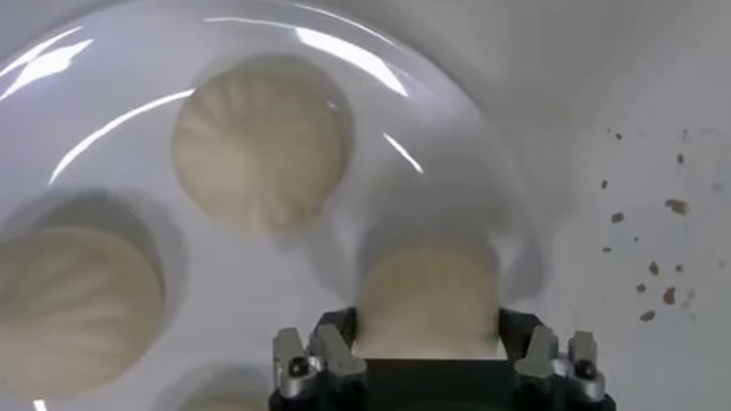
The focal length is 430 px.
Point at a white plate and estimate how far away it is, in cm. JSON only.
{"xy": [79, 102], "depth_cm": 21.1}
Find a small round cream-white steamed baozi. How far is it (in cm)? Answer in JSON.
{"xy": [68, 282], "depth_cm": 18.1}
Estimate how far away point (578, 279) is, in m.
0.264
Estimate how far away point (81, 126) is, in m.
0.214
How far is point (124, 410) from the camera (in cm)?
22.8
